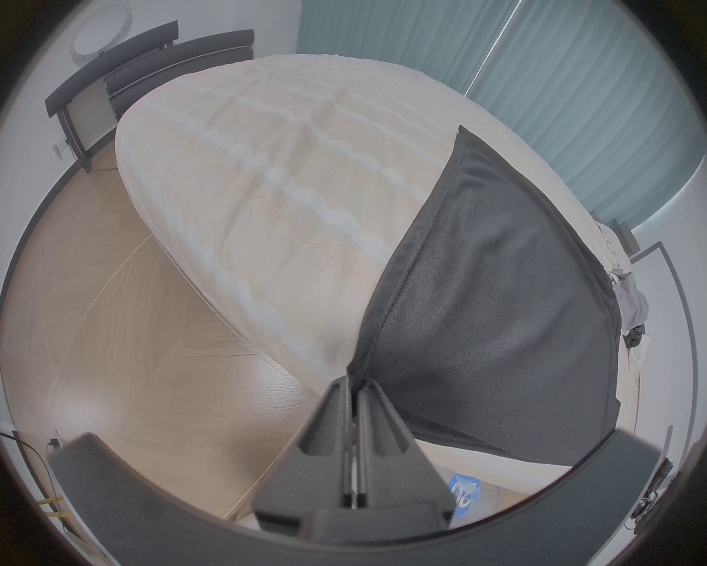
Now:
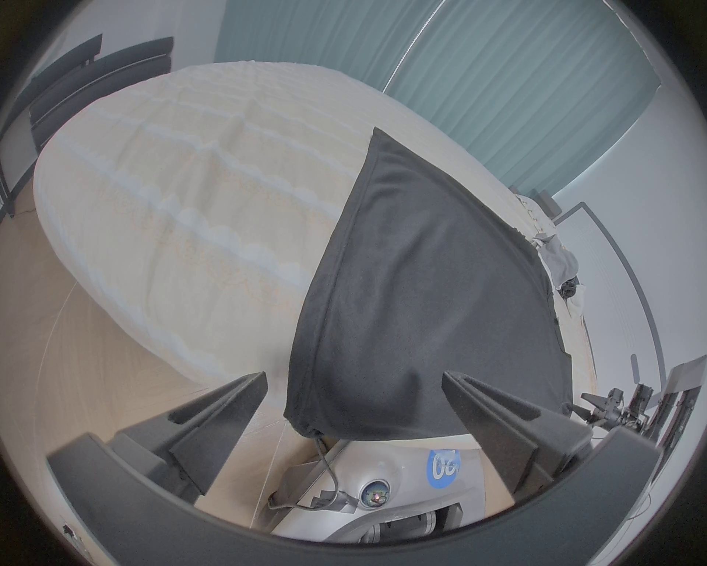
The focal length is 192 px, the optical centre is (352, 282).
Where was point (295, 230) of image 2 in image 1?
[381, 206]
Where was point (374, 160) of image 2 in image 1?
[461, 154]
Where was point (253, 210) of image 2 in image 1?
[341, 181]
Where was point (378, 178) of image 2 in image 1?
[466, 169]
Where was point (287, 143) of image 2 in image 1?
[376, 128]
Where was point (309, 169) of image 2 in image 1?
[397, 154]
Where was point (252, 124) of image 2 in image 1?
[341, 108]
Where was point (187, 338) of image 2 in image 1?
[254, 287]
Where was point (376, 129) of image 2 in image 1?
[461, 127]
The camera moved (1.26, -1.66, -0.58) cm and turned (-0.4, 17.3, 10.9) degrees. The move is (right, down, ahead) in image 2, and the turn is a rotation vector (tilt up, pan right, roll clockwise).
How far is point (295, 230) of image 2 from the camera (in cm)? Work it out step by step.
Same point in image 1: (381, 206)
Lens distortion: small
Corrected for the turn = (381, 206) rotated by (0.4, -17.3, -10.9) degrees = (308, 205)
Disparity in y = 205 - 230 = -25 px
Pixels from centre = 205 - 282 = -77 px
Depth = (focal length * move down - pixels from centre * move ahead) / disparity = (192 * (-1.66) - (-77) * (-0.58)) / (-25) = (-318.72 - 44.66) / (-25) = -363.38 / (-25) = 14.5 cm
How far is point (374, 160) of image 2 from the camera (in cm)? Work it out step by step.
Same point in image 1: (461, 154)
Lens distortion: too large to triangulate
Depth by eye ~ 23.7 cm
